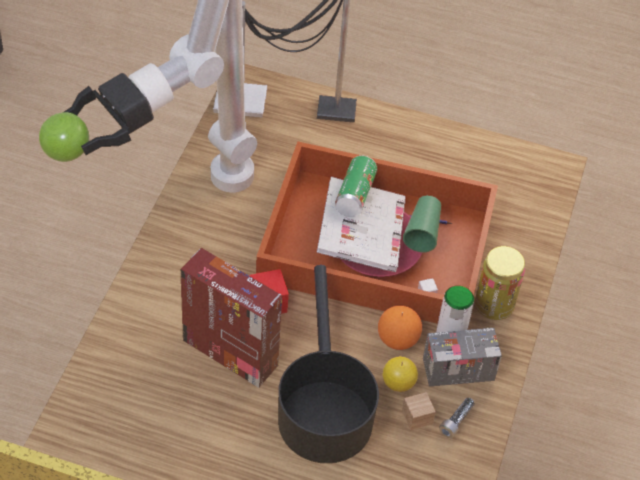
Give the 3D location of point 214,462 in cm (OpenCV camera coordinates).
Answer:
(-17.8, 37.6, 234.3)

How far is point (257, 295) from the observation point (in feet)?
7.56

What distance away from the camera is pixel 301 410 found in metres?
2.41

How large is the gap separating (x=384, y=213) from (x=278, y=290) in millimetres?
278

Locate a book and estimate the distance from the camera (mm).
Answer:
[364, 229], 2589 mm

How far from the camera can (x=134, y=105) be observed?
2.31 metres

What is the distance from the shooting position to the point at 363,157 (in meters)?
2.66

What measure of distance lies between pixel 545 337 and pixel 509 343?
2.928 feet

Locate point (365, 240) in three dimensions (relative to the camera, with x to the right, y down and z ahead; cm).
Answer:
(8.4, 0.1, 256.6)

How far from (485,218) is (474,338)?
0.932ft

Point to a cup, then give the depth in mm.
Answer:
(423, 225), 2574 mm

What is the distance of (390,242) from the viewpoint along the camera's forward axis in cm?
257.8

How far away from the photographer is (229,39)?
2417mm

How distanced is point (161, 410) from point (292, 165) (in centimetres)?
56.3

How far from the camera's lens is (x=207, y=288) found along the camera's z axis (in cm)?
231.8

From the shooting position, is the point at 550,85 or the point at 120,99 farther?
the point at 550,85

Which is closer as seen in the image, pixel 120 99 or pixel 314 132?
pixel 120 99

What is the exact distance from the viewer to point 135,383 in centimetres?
243.3

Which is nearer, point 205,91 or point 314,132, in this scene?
point 314,132
